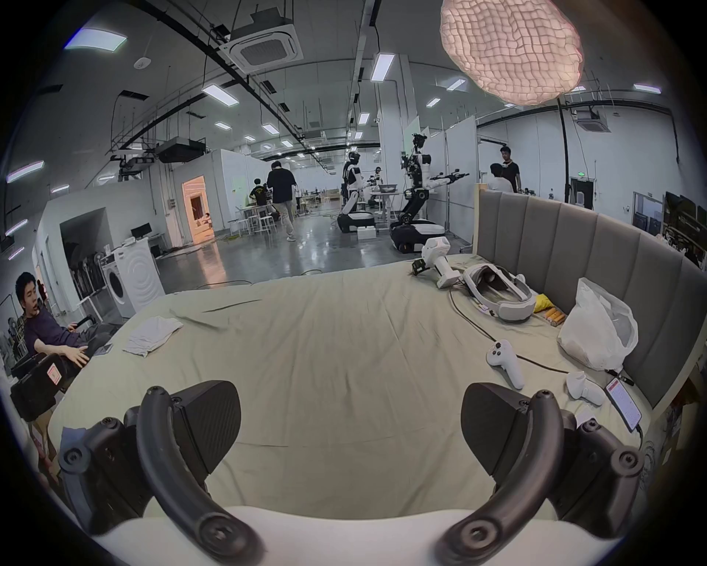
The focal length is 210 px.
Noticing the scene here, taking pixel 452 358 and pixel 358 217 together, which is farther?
pixel 358 217

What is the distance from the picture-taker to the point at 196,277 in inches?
108.06

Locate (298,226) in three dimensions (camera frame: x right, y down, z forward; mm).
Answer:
(-1403, -1426, 5035)

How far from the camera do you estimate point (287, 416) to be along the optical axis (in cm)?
33.4

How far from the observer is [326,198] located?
6.097 m

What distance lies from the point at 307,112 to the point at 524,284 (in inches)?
302.08

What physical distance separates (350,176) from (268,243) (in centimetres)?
205.5

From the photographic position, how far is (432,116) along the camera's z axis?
4.796 m

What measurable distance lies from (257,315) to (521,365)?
78.9 cm

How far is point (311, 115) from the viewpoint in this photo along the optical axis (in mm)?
5399

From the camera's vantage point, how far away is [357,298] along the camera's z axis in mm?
725

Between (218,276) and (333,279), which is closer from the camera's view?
(333,279)

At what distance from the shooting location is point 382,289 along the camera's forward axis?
769 millimetres

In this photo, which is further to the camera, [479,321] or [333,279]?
[333,279]

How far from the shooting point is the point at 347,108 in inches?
207.87

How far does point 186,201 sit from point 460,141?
7560mm

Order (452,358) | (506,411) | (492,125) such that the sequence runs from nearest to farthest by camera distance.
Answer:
(506,411), (452,358), (492,125)

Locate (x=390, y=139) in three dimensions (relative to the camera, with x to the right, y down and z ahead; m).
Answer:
(0.988, -3.855, 4.720)

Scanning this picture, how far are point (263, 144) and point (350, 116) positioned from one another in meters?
3.066

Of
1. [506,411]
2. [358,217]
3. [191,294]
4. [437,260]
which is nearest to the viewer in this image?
[506,411]

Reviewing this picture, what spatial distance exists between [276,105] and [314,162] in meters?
2.312

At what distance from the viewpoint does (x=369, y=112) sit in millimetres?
4994

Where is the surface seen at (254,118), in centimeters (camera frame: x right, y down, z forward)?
(-313.6, -523.6, 479.4)
